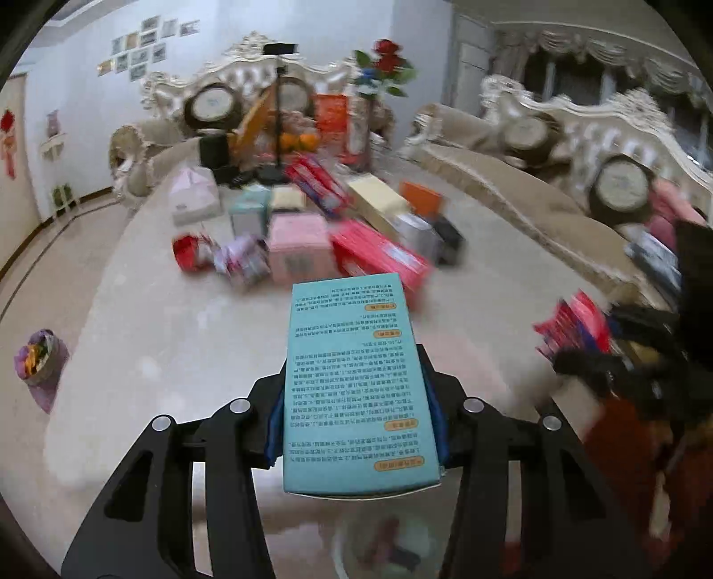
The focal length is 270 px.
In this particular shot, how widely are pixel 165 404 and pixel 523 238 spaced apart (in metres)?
0.583

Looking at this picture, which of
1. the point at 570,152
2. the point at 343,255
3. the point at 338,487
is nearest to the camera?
the point at 338,487

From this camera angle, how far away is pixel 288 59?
58.15 inches

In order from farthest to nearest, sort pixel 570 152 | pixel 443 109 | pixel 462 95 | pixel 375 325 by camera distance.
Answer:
pixel 462 95, pixel 443 109, pixel 570 152, pixel 375 325

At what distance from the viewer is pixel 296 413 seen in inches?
3.13

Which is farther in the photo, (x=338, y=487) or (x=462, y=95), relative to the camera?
(x=462, y=95)

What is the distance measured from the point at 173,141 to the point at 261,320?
183.0 cm

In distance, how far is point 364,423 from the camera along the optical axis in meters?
0.075

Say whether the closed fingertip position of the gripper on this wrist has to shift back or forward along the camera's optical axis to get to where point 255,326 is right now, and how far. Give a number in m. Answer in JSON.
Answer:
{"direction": "forward", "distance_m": 0.111}

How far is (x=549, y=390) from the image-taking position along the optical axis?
0.654ft

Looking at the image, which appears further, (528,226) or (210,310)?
(528,226)

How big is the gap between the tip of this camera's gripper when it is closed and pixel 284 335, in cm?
12.3

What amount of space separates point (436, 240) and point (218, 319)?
0.853ft

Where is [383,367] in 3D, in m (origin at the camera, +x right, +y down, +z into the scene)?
(0.009, 0.026, 0.087)

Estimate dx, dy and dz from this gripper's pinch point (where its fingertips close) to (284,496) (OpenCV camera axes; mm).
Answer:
(-45, 97, 3)

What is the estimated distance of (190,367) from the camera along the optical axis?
0.641 feet

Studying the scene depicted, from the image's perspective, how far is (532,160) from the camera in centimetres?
112.6

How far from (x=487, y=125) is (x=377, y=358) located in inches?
72.26

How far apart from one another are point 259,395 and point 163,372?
0.566 ft

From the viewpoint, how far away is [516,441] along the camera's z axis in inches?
2.37

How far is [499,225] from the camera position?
481mm

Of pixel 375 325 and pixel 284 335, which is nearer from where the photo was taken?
pixel 375 325

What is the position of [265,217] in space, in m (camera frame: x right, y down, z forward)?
(-0.122, -0.097, 0.348)

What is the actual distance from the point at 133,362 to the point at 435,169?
139.4cm

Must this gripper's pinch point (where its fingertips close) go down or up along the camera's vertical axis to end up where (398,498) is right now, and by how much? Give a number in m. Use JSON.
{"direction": "down", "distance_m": 0.100}

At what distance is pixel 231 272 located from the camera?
0.857 feet

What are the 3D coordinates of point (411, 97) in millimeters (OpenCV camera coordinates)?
(586, -2036, 2339)
